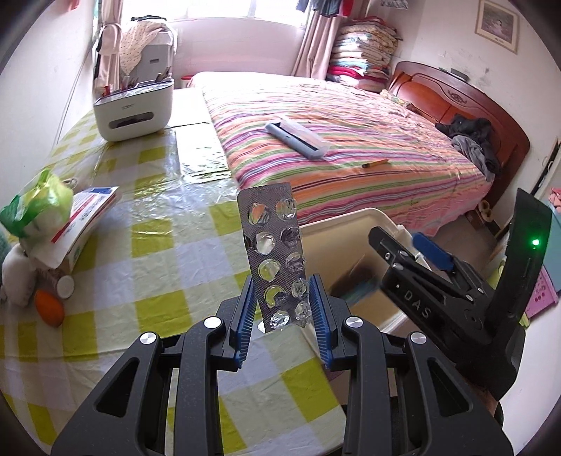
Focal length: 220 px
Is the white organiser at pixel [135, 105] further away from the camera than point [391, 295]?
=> yes
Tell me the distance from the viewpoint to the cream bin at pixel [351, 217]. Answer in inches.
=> 12.2 in
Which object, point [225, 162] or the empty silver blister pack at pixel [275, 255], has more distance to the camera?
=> point [225, 162]
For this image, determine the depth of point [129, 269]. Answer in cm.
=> 19.7 cm
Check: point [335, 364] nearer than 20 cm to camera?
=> yes
